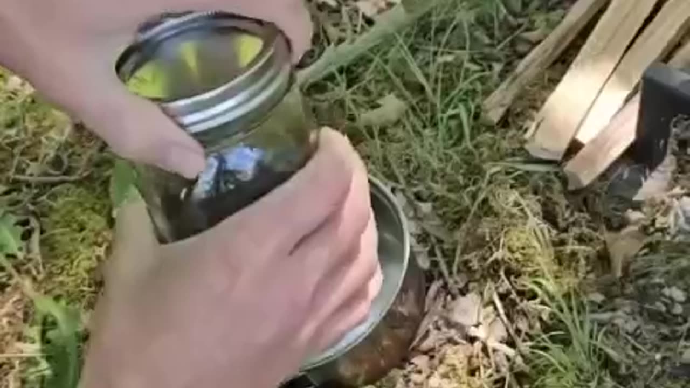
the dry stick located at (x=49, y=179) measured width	0.2 in
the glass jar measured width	4.1 in
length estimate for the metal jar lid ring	3.4 in
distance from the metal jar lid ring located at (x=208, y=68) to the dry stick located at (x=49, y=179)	16.6 in
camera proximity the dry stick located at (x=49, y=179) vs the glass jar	the glass jar
